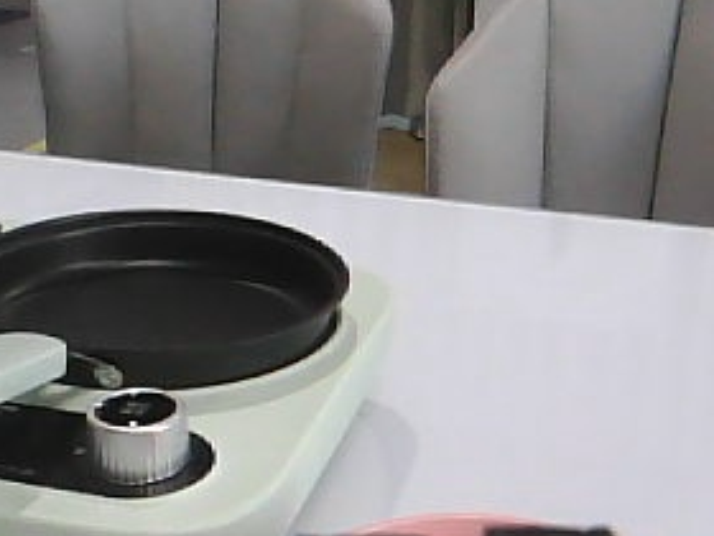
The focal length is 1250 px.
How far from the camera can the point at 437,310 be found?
2.363 feet

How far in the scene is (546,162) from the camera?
4.394 ft

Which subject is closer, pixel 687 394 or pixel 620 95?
pixel 687 394

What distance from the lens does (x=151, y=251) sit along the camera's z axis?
1.976 feet

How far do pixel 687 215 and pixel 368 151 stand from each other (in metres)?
0.567

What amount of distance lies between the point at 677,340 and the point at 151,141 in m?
1.255

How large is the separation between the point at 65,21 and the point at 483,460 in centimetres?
131.4

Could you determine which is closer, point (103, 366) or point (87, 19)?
point (103, 366)

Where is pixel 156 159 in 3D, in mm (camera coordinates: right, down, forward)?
(-289, -157, 1842)

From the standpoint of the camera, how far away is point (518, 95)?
4.304 ft

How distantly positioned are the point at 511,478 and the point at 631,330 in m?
0.196

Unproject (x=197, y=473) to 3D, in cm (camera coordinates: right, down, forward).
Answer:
(-5.2, 6.7, 41.4)

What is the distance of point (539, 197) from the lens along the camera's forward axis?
133.9 cm

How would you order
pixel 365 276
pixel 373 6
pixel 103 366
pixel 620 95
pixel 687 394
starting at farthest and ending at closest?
pixel 373 6
pixel 620 95
pixel 687 394
pixel 365 276
pixel 103 366

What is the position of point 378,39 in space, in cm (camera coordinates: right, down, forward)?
(3.0, -30.9, 170.6)

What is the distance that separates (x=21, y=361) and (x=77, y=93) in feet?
4.567

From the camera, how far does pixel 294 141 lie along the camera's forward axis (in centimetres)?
182.0

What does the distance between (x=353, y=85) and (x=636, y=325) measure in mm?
1076

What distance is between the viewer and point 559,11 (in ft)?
4.354

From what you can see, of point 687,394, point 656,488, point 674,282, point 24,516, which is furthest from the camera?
point 674,282

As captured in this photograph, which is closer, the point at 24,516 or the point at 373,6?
the point at 24,516

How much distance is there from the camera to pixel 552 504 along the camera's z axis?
0.521 metres

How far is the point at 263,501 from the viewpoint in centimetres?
40.3
